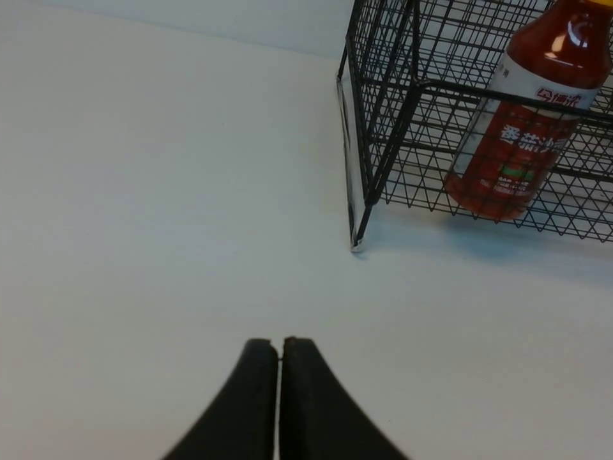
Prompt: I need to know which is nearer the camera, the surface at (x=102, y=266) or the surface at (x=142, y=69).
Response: The surface at (x=102, y=266) is nearer.

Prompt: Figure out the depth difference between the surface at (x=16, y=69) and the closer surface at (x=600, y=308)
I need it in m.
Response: The surface at (x=16, y=69) is 0.062 m farther back.

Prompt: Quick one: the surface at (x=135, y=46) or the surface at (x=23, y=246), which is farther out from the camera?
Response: The more distant is the surface at (x=135, y=46).

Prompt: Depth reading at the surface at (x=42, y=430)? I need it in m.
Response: Somewhere near 0.230 m.

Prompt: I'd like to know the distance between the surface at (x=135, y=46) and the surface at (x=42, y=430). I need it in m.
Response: roughly 0.368 m

